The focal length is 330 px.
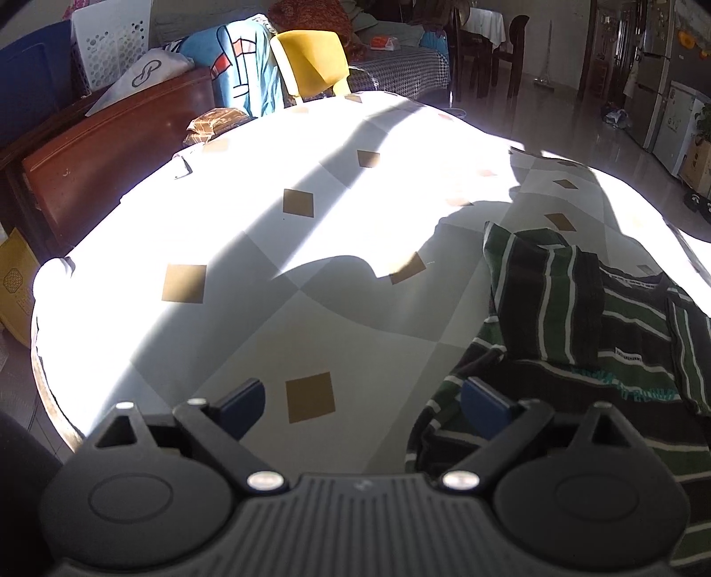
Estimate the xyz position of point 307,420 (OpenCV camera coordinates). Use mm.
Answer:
(-48, 100, 277)

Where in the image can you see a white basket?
(111, 45)

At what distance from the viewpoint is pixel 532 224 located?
40.4 centimetres

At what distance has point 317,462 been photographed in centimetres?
24.8

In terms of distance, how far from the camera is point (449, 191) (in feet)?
1.702

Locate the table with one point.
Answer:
(266, 266)

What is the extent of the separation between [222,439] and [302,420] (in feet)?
0.699

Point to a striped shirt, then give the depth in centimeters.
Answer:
(577,320), 26.9 centimeters

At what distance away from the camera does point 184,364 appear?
10.61 inches

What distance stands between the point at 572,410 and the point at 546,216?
310mm

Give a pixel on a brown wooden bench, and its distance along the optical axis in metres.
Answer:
(111, 160), 0.407 metres

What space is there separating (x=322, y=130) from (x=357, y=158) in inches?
3.41

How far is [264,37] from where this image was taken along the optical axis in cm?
47.8

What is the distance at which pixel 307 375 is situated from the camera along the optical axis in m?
0.306

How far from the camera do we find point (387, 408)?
26.5cm

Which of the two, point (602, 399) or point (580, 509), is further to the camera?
point (602, 399)

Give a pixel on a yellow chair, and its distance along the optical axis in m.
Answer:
[311,62], 0.630 m

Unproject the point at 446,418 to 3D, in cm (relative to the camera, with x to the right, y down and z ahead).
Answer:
(6.1, 8.1, 22.6)

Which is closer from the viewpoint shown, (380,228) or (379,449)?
(379,449)

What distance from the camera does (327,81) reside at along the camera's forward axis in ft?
2.296

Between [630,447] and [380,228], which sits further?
[380,228]

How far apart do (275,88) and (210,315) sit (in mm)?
534
